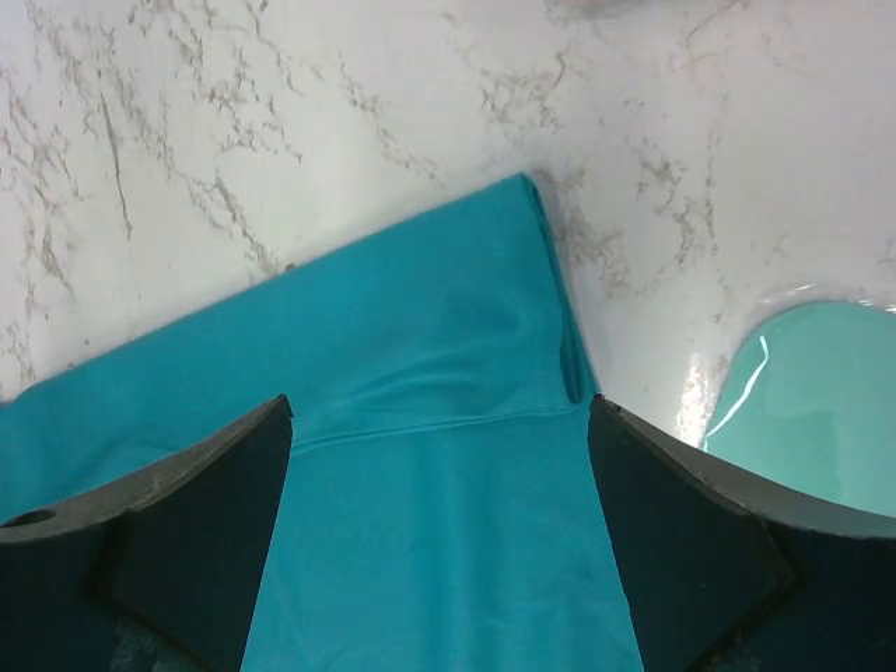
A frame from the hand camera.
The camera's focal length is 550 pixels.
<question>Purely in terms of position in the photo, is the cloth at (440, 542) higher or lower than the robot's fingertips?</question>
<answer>Lower.</answer>
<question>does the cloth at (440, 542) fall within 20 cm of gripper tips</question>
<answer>Yes.</answer>
